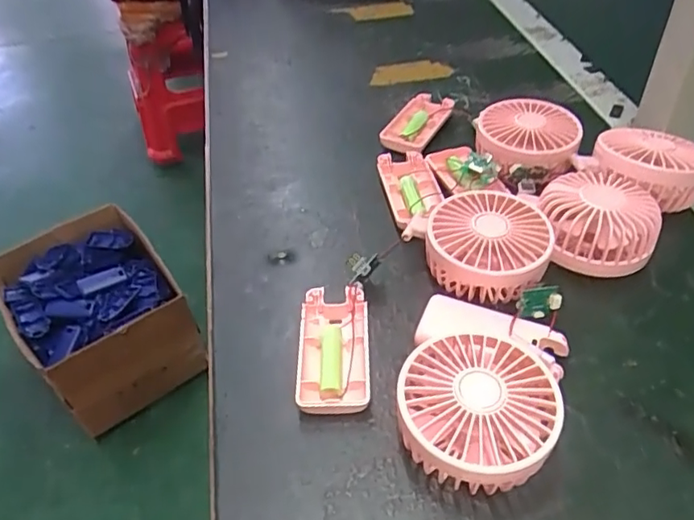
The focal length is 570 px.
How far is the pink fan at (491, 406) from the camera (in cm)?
33.7
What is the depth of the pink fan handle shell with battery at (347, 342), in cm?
37.7
